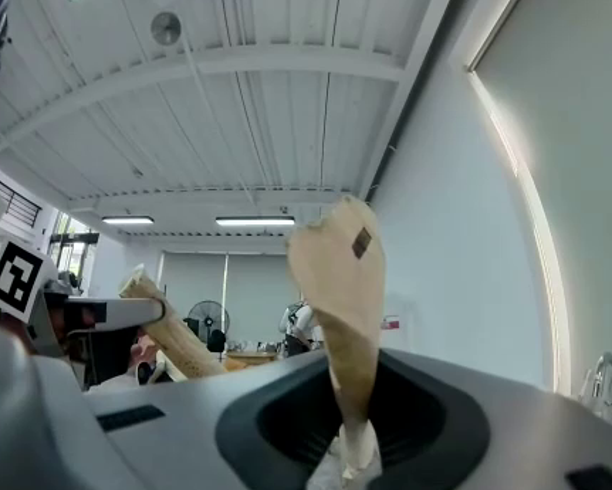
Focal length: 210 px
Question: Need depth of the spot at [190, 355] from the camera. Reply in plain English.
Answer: Its depth is about 0.23 metres.

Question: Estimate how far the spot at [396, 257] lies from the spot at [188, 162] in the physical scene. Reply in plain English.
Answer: 2.79 metres or so.

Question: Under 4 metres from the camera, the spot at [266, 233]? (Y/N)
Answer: N.

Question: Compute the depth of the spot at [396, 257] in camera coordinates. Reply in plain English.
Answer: It's about 1.87 metres away.

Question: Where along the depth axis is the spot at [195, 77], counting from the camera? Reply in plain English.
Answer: About 1.31 metres from the camera.

